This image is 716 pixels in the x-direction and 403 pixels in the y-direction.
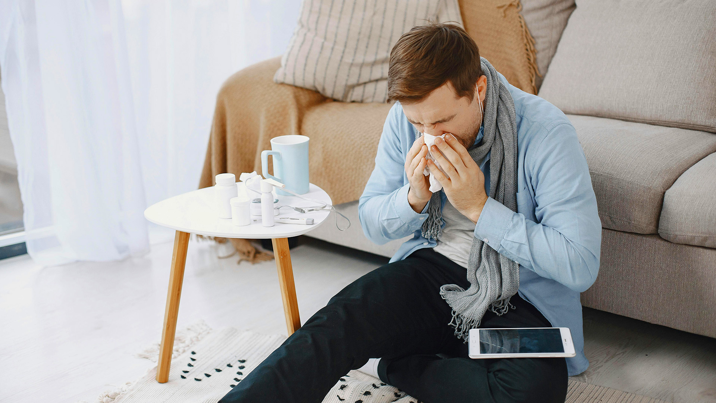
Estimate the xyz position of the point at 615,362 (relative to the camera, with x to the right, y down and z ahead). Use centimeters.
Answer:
(63, 39, 135)

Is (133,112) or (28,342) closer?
(28,342)

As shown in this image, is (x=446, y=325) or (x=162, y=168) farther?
(x=162, y=168)

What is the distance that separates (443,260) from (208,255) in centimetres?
109

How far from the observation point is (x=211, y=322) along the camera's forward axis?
1580 millimetres

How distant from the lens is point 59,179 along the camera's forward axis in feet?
6.21

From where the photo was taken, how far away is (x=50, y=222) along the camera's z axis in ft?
6.47

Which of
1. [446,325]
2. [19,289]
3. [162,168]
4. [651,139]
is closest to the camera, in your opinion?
[446,325]

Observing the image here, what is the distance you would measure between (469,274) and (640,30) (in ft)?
3.49

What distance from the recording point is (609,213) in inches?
52.3

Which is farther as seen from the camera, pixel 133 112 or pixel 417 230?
pixel 133 112

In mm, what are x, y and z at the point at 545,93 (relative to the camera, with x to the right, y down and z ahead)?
(633, -364, 1868)

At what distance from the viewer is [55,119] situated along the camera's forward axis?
6.04 ft

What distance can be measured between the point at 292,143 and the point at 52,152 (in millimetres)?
1068

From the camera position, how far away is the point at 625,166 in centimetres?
131

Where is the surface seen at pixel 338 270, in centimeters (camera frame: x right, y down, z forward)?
(-6, 23, 187)

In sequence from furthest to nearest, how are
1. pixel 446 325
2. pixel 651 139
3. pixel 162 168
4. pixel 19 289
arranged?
1. pixel 162 168
2. pixel 19 289
3. pixel 651 139
4. pixel 446 325

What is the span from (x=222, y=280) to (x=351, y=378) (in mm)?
701

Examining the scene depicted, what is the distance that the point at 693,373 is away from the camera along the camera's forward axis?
4.26ft

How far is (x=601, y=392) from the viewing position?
1233mm

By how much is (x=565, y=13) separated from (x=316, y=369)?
5.21 ft

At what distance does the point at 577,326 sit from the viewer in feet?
3.88

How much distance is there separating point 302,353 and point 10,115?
4.78ft
